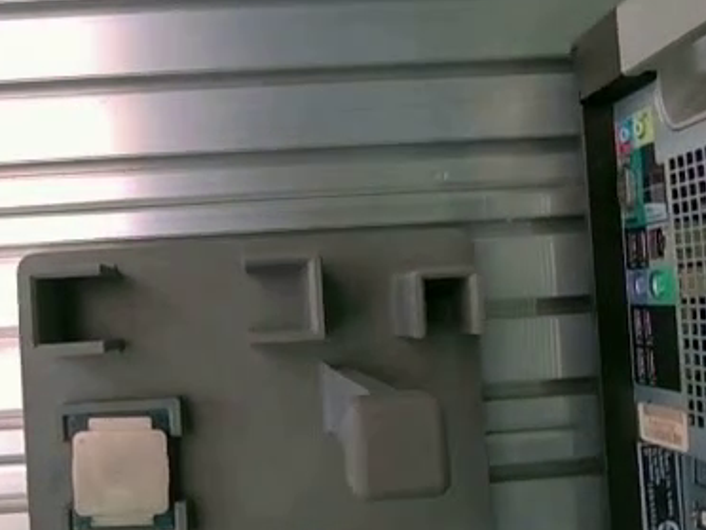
### Is the surface at (90, 86) located more distant from the camera compared to the surface at (73, 348)?
yes

### Quick sanity check: the surface at (653, 323) more than 0.2 m out from the camera?
yes

### What is the distance between the surface at (285, 179) and the surface at (90, 86), measured point to point? In m, please. Number only.
0.106

### How far from the camera would you say the surface at (625, 350) is? In m, please. Number only.
0.368

### At what distance from the camera does the surface at (285, 179) appear? In m, please. Number only.
0.367

### How much distance separates the camera from the surface at (575, 251)? In m, please. Number only.
0.385

### How far back from the lens is the surface at (617, 369)? In m, please. Number only.
0.367

